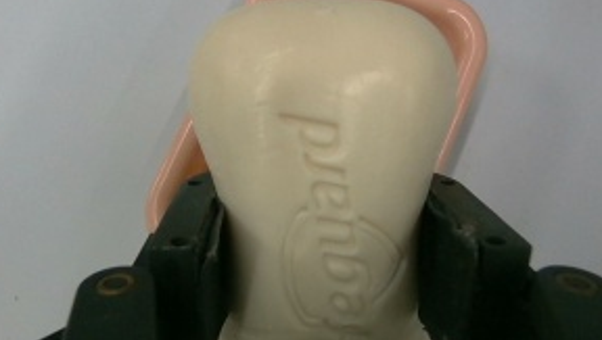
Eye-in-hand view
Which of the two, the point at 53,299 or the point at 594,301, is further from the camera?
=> I think the point at 53,299.
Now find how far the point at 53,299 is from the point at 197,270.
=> My estimate is 146 millimetres.
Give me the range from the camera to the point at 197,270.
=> Approximately 71 millimetres.
